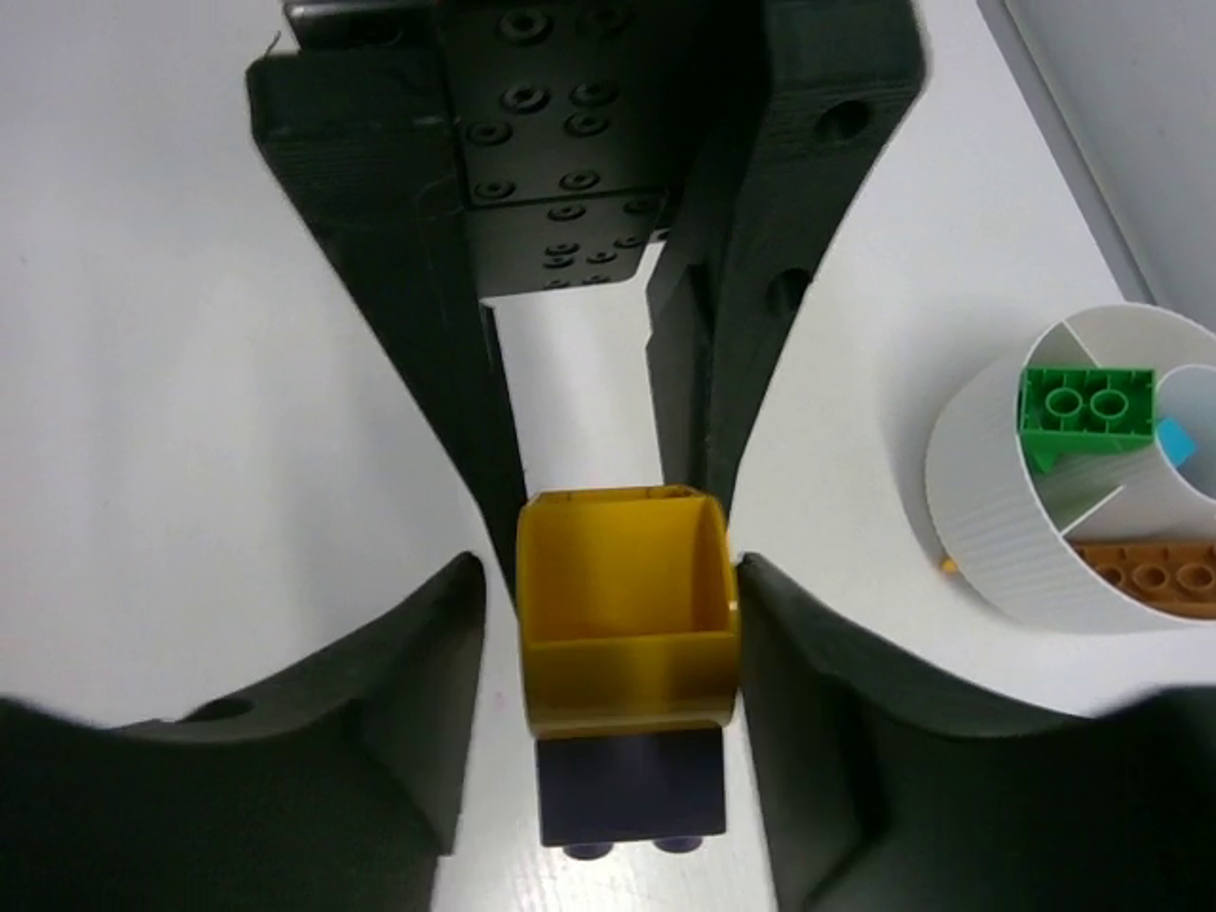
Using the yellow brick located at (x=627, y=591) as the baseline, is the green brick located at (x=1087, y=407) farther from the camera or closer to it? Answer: Farther.
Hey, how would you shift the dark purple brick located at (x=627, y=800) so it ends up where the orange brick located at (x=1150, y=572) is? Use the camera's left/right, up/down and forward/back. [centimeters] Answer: 23.2 cm to the right, 0.8 cm up, 19.9 cm forward.
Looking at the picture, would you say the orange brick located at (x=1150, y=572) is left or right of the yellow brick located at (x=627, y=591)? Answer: Right.
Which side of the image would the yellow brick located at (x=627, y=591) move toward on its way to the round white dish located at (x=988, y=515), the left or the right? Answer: Right.
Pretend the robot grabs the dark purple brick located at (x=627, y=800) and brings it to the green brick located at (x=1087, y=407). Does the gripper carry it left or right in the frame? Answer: Right.
